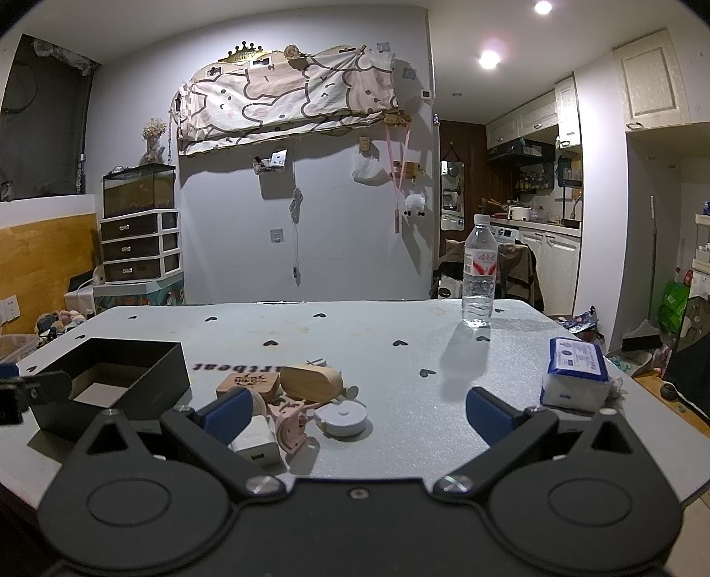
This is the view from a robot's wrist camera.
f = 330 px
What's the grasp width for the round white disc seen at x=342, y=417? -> 5.4cm
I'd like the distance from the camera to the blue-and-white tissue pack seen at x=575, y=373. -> 33.3cm
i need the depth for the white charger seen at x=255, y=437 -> 28.8cm
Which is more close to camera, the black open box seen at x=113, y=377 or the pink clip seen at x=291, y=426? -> the pink clip
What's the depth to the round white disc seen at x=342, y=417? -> 34.2cm
